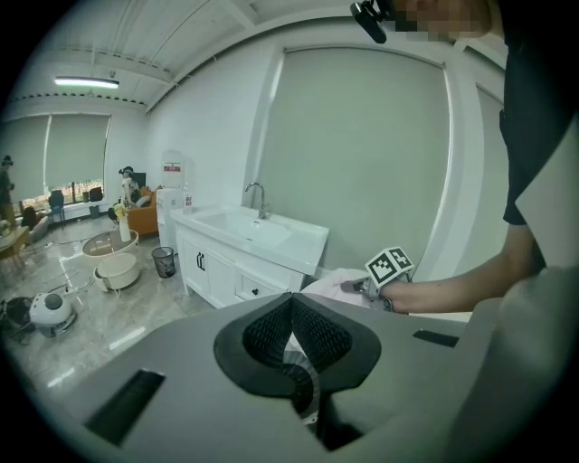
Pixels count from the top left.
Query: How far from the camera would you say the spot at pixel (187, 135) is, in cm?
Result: 139.5
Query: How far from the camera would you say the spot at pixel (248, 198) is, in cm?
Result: 124.9
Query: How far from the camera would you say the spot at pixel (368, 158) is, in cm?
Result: 88.2
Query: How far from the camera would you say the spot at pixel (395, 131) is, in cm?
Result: 75.2
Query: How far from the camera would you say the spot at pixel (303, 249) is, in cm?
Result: 67.6
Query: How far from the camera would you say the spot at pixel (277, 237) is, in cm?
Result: 95.9
